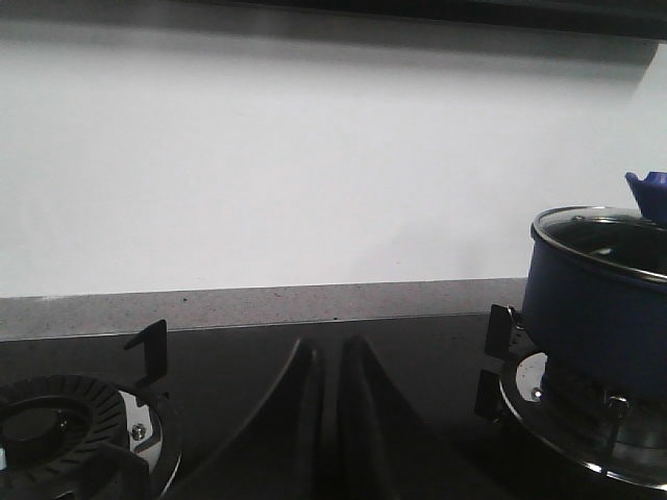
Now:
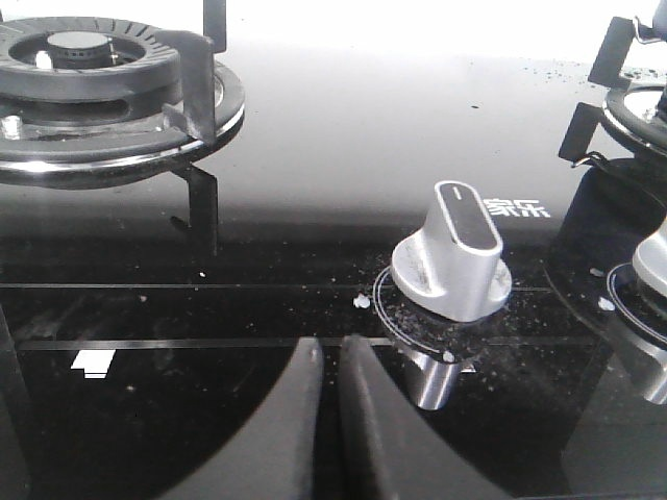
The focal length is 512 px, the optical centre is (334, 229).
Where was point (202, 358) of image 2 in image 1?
out of view
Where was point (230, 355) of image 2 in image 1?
out of view
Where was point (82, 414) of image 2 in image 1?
out of view
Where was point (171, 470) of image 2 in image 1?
out of view
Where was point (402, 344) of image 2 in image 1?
out of view
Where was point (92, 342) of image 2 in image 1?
out of view
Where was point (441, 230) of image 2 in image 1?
out of view
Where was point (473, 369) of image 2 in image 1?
out of view
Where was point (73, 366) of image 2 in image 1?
out of view
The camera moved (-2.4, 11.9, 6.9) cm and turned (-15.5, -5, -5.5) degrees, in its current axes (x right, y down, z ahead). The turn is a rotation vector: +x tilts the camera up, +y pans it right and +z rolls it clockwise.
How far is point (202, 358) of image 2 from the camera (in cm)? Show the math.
In image 1: out of view, so can't triangulate
Depth ≈ 16.2 cm
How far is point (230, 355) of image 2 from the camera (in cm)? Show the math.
In image 1: out of view, so can't triangulate
Depth ≈ 16.4 cm
